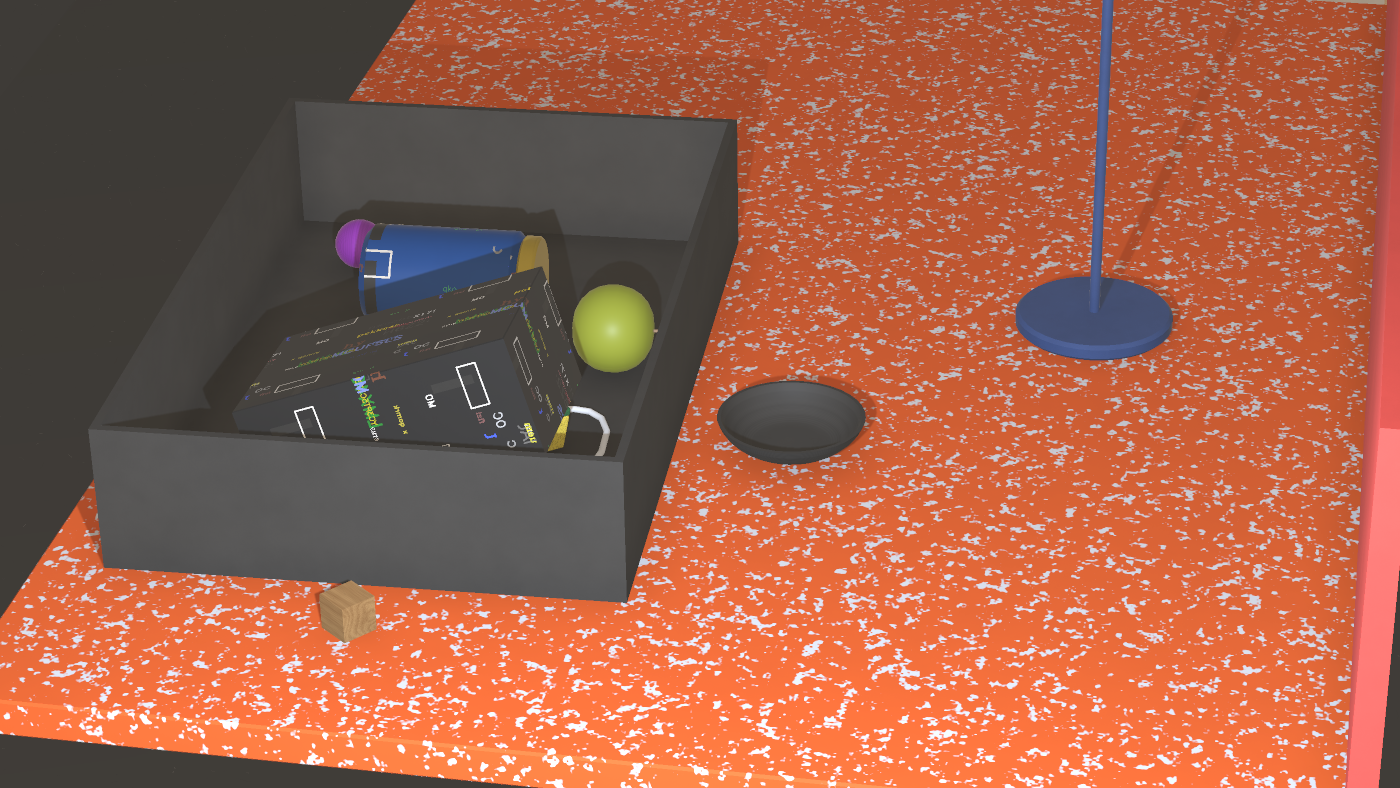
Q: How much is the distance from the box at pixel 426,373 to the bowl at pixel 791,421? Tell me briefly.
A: Somewhere around 0.36 metres.
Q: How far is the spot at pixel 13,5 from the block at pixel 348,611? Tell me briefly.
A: Roughly 3.27 metres.
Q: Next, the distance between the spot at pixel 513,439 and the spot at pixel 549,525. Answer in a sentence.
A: They're about 0.07 metres apart.
